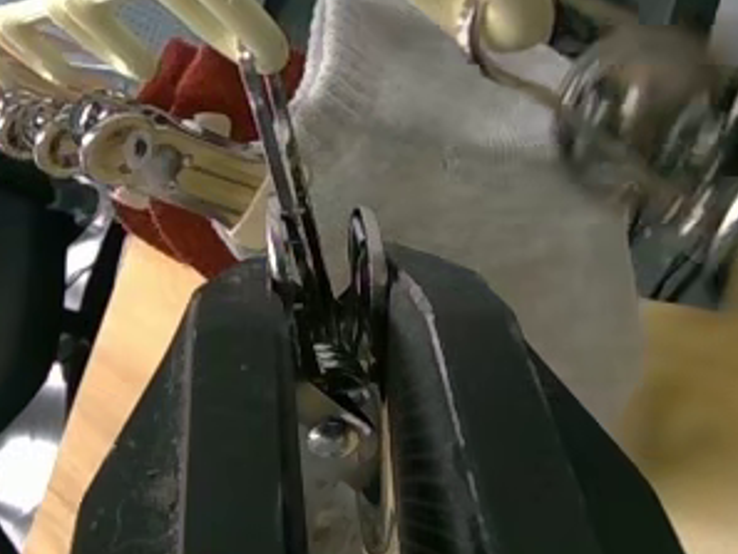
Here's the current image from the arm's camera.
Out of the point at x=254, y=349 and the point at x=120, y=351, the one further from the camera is the point at x=120, y=351.
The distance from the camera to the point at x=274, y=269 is 9.6 centimeters.
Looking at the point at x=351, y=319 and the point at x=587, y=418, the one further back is the point at x=351, y=319.
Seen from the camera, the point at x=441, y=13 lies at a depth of 10.3 centimeters.
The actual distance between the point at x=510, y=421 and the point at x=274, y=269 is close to 3.2 centimeters.
